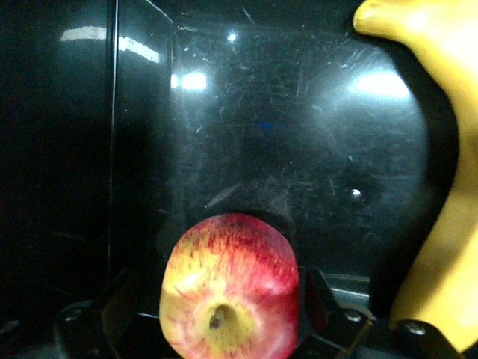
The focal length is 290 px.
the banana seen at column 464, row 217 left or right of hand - right
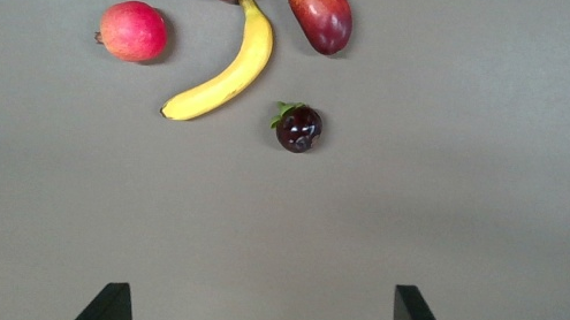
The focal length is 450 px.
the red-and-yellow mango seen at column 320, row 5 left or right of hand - right
